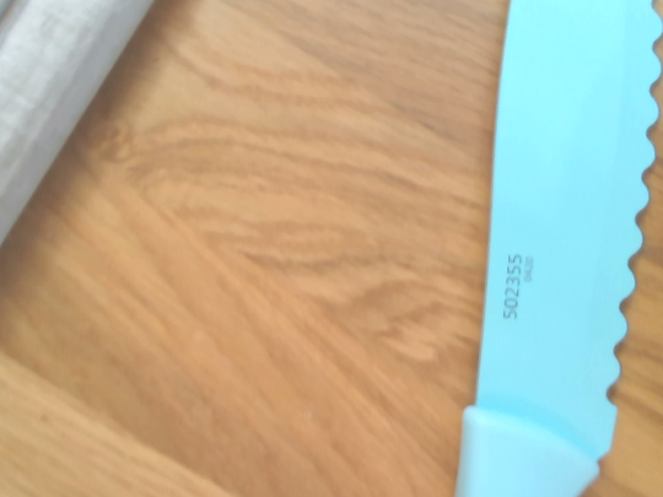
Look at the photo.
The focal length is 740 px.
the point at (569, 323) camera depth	173 millimeters
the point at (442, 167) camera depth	176 millimeters
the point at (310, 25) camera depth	175 millimeters
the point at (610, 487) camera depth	178 millimeters
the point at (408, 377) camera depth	178 millimeters
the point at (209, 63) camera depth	175 millimeters
